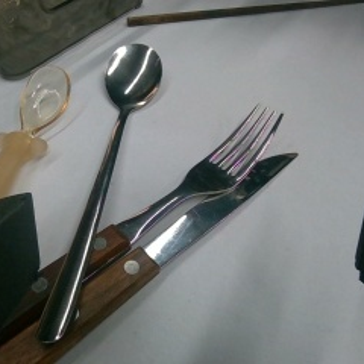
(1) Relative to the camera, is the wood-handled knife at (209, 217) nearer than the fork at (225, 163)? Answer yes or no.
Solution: Yes.
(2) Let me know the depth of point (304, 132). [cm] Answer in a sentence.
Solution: The distance from the camera to point (304, 132) is 20.6 centimetres.
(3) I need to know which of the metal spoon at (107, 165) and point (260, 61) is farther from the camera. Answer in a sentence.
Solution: Of the metal spoon at (107, 165) and point (260, 61), the more distant from the viewpoint is point (260, 61).
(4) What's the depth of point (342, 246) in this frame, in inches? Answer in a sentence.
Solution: Point (342, 246) is at a depth of 6.2 inches.
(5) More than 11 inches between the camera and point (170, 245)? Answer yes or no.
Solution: No.
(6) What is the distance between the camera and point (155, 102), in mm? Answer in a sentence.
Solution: The distance from the camera to point (155, 102) is 208 millimetres.
